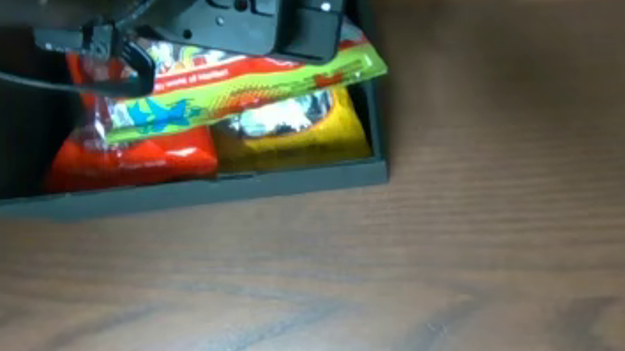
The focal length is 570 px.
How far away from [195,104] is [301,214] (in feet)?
0.331

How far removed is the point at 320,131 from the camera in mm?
311

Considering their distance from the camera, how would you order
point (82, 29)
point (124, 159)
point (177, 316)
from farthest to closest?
point (177, 316)
point (124, 159)
point (82, 29)

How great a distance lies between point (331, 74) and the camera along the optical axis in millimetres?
264

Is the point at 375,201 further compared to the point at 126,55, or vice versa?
the point at 375,201

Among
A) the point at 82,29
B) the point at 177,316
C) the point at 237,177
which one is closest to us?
the point at 82,29

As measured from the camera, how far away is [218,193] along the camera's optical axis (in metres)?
0.316

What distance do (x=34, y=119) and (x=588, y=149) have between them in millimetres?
318

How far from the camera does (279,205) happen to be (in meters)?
0.348

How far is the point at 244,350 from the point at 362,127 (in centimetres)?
14.9

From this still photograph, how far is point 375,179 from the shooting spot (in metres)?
0.316

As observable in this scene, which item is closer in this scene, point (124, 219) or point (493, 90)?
point (493, 90)

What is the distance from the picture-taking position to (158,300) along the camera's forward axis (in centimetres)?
35.0

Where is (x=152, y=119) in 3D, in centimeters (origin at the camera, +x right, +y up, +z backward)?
(-7.7, 2.7, -28.6)

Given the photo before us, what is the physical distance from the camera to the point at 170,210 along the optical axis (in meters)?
0.357

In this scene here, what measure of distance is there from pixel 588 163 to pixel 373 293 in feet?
0.485

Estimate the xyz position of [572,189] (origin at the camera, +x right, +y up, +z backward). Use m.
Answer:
(0.152, -0.008, -0.324)

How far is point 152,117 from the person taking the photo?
28.5 centimetres

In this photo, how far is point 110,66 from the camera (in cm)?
29.2

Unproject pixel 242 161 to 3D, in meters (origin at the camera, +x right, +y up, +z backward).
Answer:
(-0.037, 0.007, -0.316)

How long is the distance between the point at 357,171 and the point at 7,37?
19.7cm

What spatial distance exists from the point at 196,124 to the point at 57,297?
16.1 centimetres
